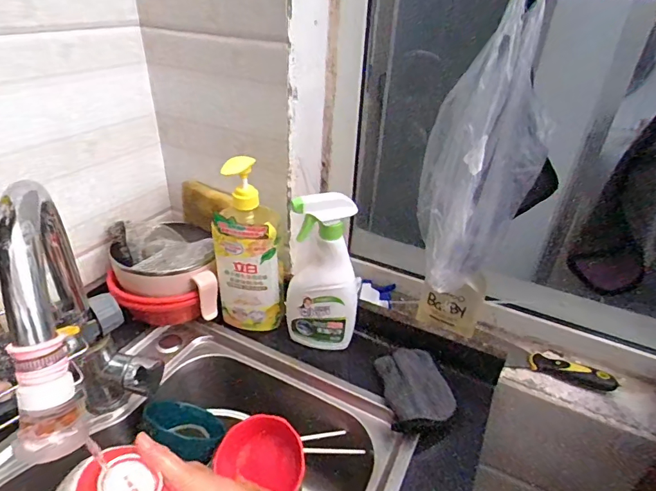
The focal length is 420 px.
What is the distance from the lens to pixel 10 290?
0.25 metres

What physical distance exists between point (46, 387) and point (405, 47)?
672 millimetres

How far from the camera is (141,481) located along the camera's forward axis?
387 mm

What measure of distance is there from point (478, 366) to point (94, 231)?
1.972 ft

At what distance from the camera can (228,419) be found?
1.975ft

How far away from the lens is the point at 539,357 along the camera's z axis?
626mm

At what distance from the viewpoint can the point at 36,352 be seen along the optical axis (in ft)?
0.83

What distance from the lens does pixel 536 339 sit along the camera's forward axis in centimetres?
66.3

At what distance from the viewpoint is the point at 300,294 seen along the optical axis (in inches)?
23.14

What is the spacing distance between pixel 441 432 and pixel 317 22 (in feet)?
1.79

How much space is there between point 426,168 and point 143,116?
45.0 centimetres

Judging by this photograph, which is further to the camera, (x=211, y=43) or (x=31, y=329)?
(x=211, y=43)

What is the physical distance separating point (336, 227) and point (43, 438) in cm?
36.1

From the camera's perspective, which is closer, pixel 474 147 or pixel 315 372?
pixel 474 147

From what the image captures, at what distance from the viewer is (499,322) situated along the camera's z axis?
0.68 meters

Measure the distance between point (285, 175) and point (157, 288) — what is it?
0.25 metres

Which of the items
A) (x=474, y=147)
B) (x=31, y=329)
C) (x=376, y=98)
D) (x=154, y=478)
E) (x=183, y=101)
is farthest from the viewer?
(x=376, y=98)

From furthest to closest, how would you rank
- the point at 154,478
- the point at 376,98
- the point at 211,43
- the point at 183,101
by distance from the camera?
the point at 376,98, the point at 183,101, the point at 211,43, the point at 154,478

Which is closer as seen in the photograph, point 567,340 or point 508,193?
point 508,193

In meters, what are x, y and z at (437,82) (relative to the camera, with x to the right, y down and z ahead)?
(0.167, -0.250, 0.645)

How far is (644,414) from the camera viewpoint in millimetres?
557

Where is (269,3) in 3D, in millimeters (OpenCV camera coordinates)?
(-72, -295, 512)

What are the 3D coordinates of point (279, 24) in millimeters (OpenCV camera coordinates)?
(-60, -272, 516)
